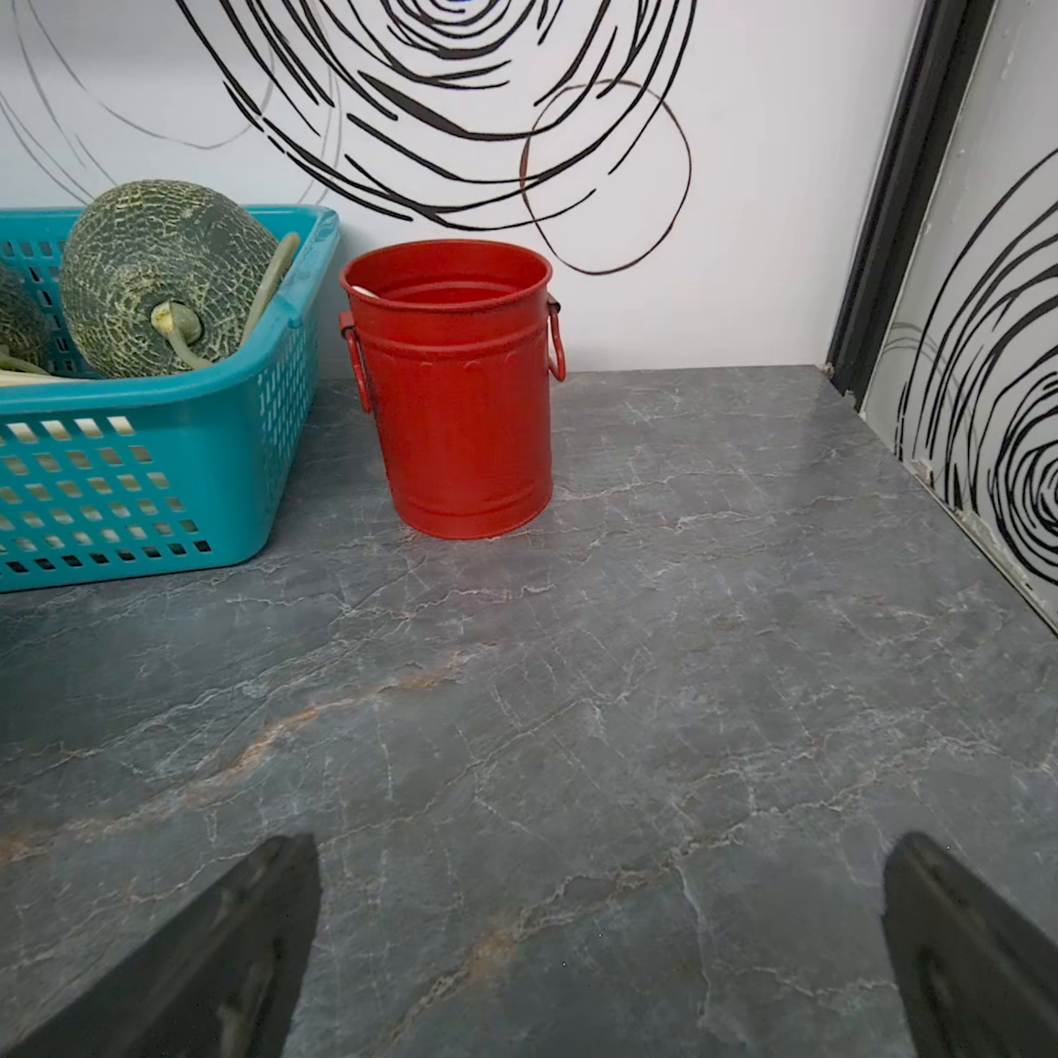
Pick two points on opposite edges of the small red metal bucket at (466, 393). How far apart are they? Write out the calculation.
Physical span ≈ 14.9 cm
Opposite edges: (441, 240), (473, 539)
Span in the image = √((473 − 441)² + (539 − 240)²) = 301 px
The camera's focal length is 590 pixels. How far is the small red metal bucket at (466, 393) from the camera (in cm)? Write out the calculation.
Depth = focal length × physical span ÷ span in the image = 590 × 14.9 ÷ 301 = 29.2 cm
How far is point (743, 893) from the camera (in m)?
0.19
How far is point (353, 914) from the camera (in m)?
0.18
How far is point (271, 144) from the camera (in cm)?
39.5
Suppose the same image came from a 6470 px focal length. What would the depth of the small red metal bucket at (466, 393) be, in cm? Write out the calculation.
Depth = focal length × physical span ÷ span in the image = 6470 × 14.9 ÷ 301 = 320.3 cm
